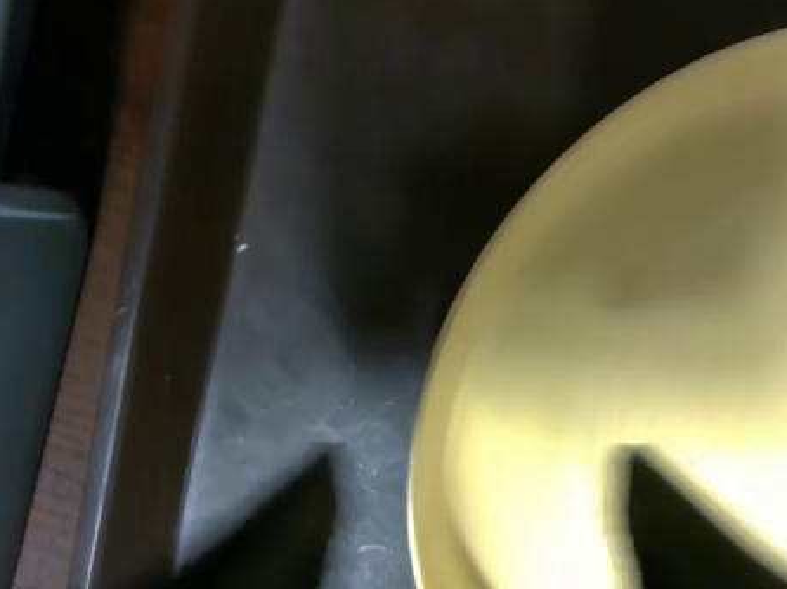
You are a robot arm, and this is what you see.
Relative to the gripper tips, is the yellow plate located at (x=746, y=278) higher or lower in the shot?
higher
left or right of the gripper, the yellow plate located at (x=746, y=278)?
right
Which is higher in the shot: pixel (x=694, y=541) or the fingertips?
the fingertips
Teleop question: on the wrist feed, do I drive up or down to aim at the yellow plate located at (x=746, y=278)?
up
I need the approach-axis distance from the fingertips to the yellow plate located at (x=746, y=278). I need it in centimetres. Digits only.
2.9
